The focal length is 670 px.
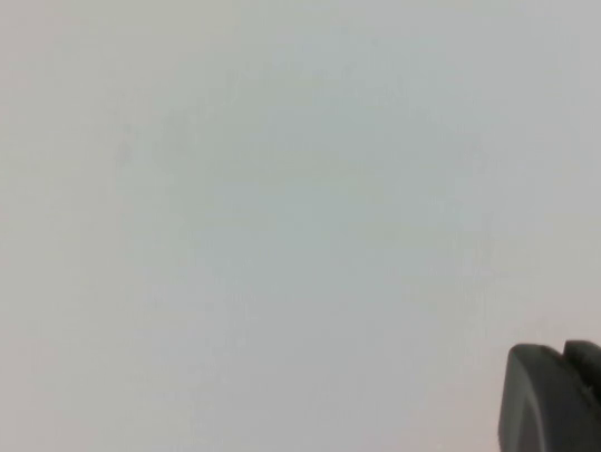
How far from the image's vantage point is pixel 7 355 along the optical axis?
0.519 metres

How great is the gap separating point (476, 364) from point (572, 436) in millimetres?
475

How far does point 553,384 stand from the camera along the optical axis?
9.5 cm

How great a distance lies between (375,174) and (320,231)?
2.35 inches

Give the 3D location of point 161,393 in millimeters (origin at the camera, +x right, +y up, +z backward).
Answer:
(-110, -132, -531)

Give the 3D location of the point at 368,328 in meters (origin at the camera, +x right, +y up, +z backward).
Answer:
(0.053, -0.081, -0.529)

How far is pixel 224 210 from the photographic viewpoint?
0.507 m

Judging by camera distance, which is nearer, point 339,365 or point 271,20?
point 271,20

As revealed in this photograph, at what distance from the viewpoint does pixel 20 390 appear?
20.67 inches

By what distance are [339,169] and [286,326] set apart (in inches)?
5.11

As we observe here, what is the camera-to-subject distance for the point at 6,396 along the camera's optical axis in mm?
525

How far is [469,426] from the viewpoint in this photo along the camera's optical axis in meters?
0.545

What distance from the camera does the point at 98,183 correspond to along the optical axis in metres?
0.498

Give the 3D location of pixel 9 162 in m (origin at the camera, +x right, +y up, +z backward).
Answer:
(-0.212, 0.046, -0.492)

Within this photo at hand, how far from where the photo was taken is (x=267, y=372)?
53.1 cm

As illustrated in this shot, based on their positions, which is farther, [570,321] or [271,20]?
[570,321]

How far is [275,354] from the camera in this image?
0.528m

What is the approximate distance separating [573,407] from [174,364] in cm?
46.7

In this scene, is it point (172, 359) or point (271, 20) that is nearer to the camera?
point (271, 20)

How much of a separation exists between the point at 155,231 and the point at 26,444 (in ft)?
0.655

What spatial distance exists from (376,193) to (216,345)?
0.171 meters
